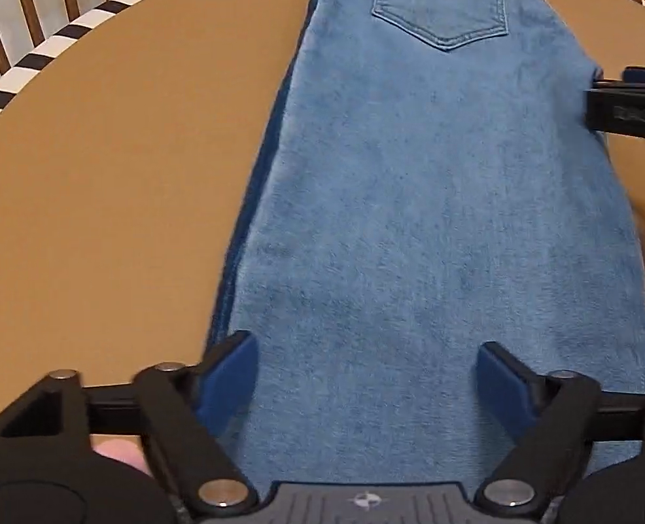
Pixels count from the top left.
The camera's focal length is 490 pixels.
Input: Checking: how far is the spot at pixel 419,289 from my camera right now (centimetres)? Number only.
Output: 17.4
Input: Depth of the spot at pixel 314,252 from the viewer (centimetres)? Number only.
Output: 17.9
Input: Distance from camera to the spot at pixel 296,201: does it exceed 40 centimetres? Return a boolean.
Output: false
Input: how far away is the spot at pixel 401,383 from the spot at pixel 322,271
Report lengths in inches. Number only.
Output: 1.9
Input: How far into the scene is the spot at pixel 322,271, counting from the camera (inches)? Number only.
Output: 6.8
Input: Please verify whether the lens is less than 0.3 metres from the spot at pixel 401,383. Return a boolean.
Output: true
